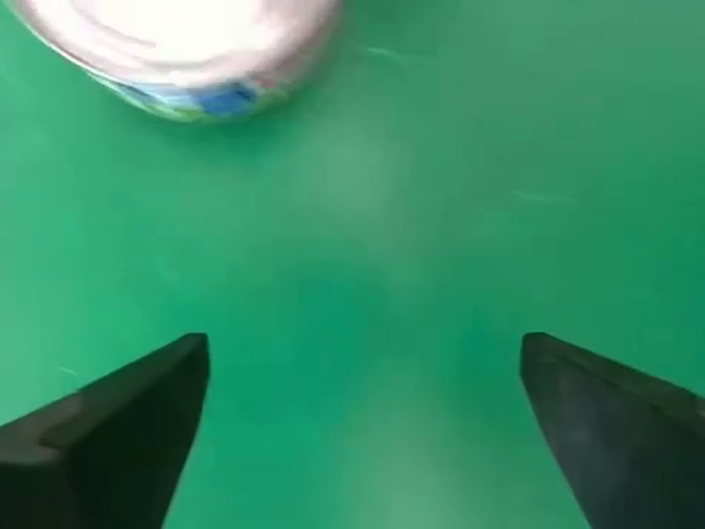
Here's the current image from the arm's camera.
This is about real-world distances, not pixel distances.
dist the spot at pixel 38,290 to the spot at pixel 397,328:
4.1 inches
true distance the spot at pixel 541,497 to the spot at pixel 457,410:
1.5 inches
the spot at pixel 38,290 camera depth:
5.2 inches
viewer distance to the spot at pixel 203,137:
5.3 inches
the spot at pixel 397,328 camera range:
5.5 inches
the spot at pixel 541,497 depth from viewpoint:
5.7 inches
